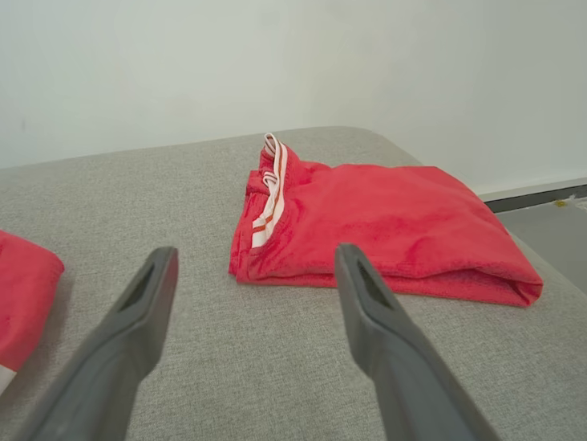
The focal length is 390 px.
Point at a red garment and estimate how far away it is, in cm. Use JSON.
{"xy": [442, 251], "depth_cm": 27.1}
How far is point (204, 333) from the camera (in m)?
0.24
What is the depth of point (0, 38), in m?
0.53
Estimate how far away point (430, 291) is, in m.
0.27
